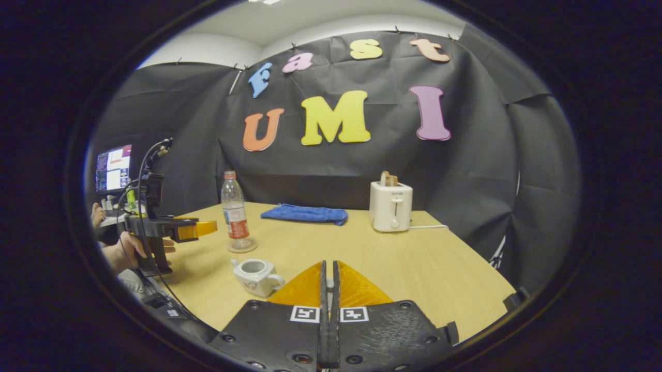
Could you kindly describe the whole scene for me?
This is a round, wide-angle view of a light wooden table with a few household items on it, set against black fabric with colourful letters reading "Fast UMI". A pair of gripper jaws with orange fingers and black-and-white markers reaches in from the bottom. On the left, a person's hand is by another device with an orange tip, and a lit screen is visible behind it.
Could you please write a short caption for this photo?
A gripper faces a wooden table in front of a black backdrop decorated with colourful letters.
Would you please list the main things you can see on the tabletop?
On the tabletop there are a plastic bottle with a red label, a white mug-like cup, a folded blue cloth and a white toaster with bread in it.
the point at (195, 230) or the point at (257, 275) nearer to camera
point at (257, 275)
